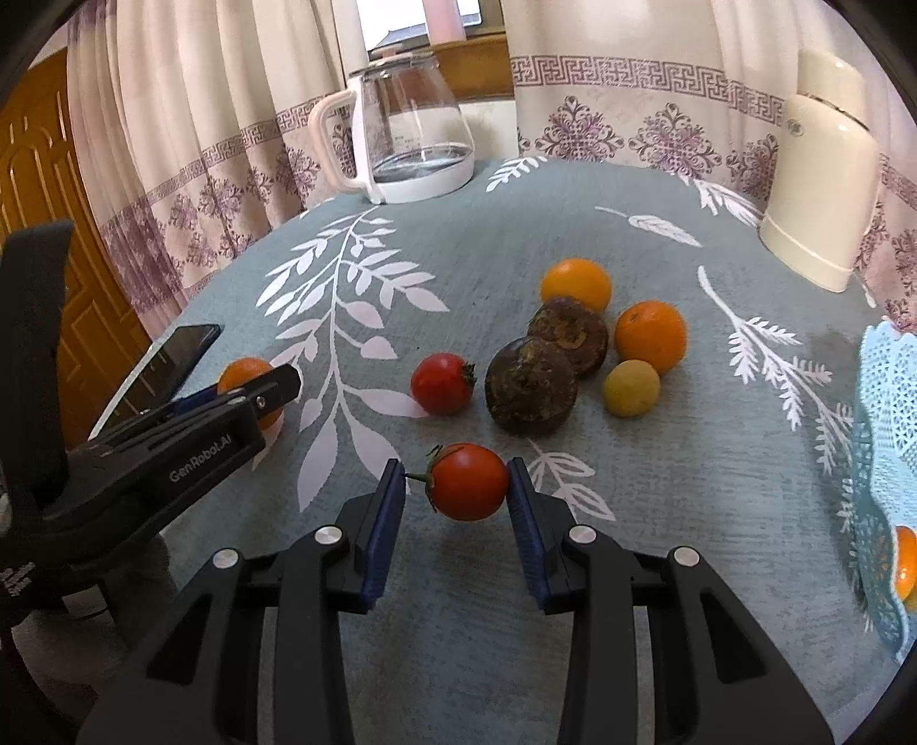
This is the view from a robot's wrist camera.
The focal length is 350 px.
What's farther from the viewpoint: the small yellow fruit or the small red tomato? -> small yellow fruit
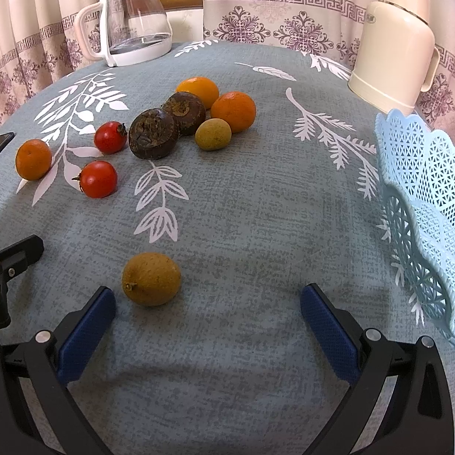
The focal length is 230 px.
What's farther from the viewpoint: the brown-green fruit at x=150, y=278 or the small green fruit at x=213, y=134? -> small green fruit
